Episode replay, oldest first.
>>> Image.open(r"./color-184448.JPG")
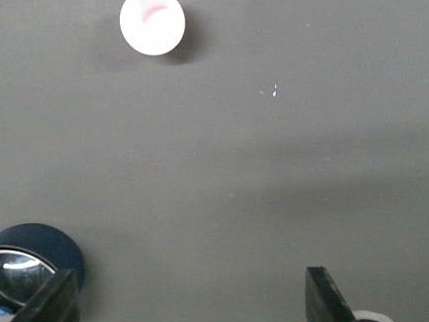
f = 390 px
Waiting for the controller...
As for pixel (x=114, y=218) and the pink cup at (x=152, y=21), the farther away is pixel (x=114, y=218).
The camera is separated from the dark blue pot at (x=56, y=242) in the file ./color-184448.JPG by twenty-three inches.
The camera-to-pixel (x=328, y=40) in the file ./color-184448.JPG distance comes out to twenty-one inches.
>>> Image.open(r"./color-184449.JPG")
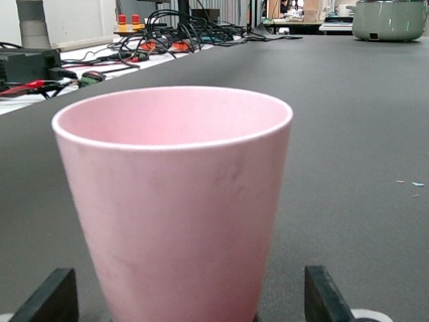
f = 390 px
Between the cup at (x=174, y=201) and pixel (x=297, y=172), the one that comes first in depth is the cup at (x=174, y=201).
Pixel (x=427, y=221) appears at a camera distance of nine inches.
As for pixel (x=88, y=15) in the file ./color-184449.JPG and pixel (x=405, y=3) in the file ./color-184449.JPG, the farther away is pixel (x=88, y=15) in the file ./color-184449.JPG.
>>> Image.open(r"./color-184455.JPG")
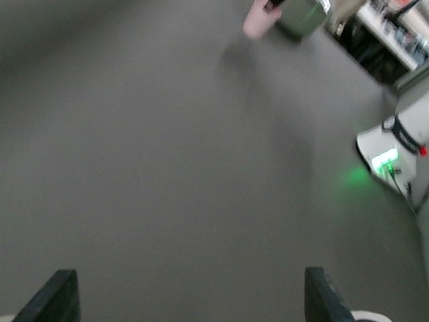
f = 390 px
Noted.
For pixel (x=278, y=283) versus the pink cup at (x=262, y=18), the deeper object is the pink cup at (x=262, y=18).
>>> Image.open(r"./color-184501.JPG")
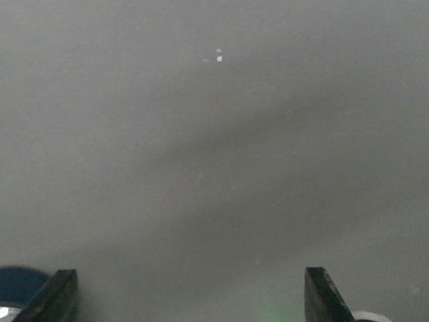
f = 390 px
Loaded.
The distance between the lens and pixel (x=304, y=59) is twenty-one inches.
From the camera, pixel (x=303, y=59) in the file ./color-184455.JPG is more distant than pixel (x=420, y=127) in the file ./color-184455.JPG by eight inches.
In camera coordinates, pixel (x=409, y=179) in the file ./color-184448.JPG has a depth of twenty-three inches.
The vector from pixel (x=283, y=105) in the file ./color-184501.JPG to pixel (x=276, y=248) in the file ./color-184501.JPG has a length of nine inches.
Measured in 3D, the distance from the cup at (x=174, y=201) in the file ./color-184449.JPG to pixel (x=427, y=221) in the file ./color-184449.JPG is seven inches.
